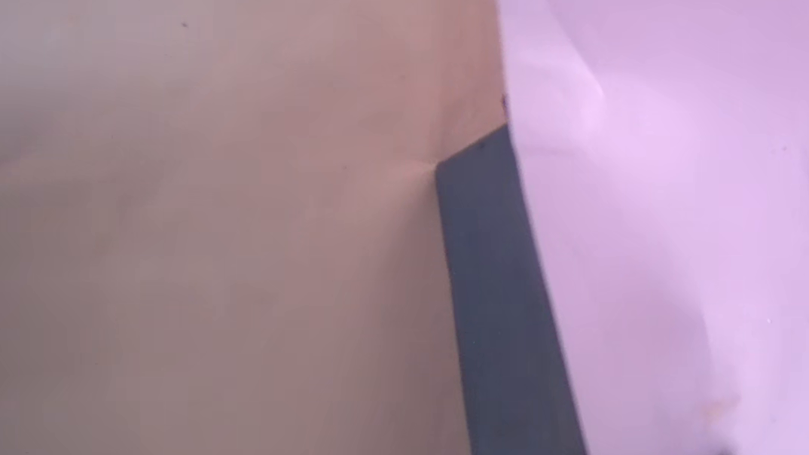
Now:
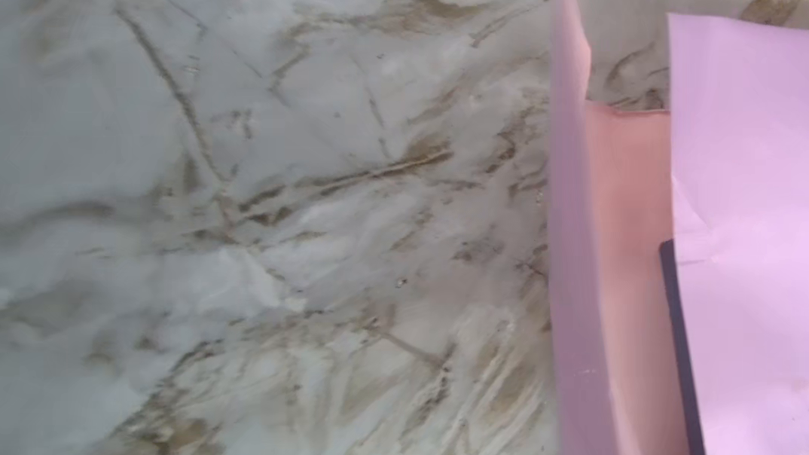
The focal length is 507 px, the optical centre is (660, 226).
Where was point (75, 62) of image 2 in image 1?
out of view
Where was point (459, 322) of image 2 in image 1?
[174, 369]
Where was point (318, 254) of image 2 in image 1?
out of view
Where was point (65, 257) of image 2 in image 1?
out of view
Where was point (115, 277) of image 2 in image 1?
out of view
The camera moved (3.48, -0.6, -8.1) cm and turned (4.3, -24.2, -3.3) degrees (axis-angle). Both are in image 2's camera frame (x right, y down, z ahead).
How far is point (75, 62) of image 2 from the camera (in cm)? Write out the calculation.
In image 1: out of view, so can't triangulate
Estimated depth ≈ 18.4 cm
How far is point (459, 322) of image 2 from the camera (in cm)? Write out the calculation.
In image 1: (174, 369)
Lens distortion: small, but non-square pixels can throw off triangulation
Estimated depth ≈ 21.0 cm
